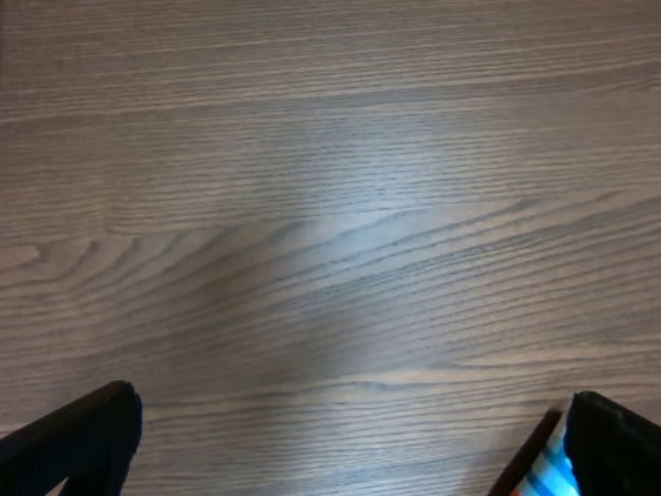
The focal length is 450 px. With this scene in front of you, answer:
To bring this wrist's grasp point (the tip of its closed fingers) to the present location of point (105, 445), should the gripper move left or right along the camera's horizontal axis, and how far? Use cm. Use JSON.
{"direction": "left", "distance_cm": 4.7}

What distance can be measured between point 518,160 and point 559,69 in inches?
3.23

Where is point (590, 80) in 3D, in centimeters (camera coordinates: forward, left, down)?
(34.6, -20.9, -13.5)

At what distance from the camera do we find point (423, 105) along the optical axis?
0.340 metres

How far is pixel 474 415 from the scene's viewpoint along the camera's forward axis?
339 millimetres

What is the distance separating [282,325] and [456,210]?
158 mm

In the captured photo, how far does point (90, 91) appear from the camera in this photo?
32.9 cm

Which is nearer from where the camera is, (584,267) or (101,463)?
(101,463)

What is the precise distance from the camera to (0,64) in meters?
0.327

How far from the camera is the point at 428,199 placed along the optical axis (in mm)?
339

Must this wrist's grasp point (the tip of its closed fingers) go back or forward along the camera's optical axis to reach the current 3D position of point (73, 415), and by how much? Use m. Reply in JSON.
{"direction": "back", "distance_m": 0.017}

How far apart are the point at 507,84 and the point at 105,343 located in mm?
359

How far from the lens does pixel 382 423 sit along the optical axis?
1.102 ft

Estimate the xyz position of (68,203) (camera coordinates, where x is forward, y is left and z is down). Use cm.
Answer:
(32.7, 18.6, -3.2)

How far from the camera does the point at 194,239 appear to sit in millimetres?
331

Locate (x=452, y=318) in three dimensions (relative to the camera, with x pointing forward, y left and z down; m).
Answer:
(0.339, -0.094, 0.055)

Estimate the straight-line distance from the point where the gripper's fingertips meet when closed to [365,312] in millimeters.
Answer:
242

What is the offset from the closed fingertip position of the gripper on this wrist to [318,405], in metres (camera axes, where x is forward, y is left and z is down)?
(0.239, 0.013, 0.084)

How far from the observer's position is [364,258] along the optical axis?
336 mm

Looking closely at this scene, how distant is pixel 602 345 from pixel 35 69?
0.474 metres

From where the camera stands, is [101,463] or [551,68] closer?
[101,463]

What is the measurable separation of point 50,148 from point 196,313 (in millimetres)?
156

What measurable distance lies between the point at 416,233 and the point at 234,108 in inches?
6.46

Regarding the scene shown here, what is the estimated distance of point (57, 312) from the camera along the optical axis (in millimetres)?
326

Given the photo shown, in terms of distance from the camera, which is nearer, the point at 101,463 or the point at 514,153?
the point at 101,463
